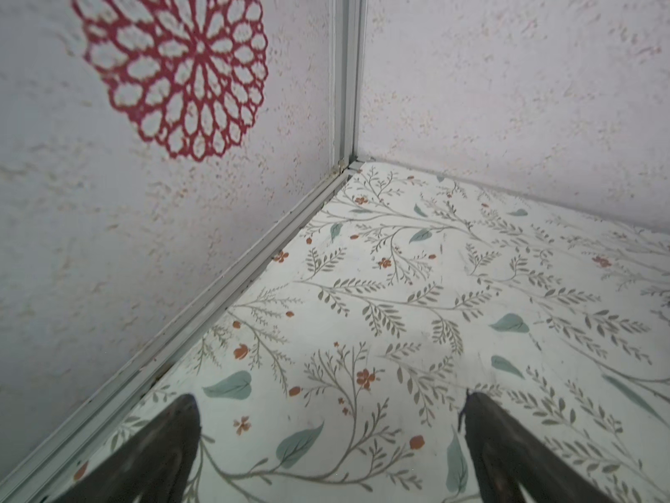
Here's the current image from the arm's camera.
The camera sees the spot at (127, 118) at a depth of 20.2 cm.
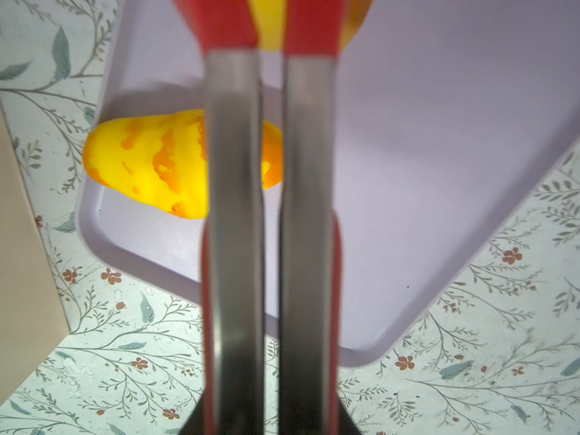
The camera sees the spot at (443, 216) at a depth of 18.9 cm.
